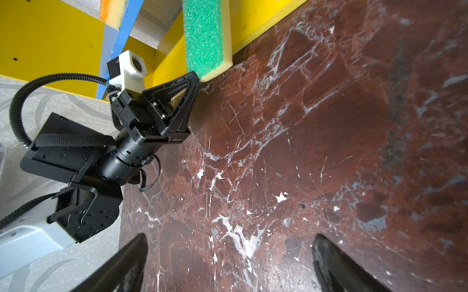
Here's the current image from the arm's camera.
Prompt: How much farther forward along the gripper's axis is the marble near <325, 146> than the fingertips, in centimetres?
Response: 7.6 cm

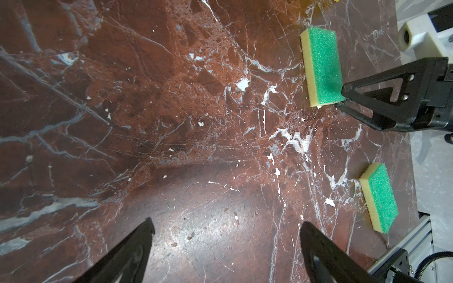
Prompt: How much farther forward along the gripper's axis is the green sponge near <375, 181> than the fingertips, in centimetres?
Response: 18.3 cm

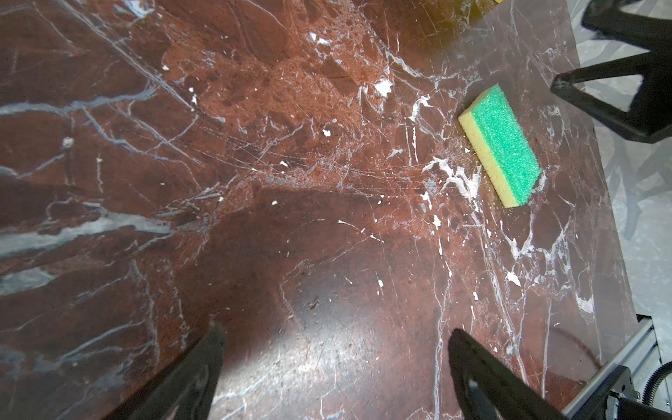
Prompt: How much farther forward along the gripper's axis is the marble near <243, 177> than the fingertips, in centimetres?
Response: 7.4 cm

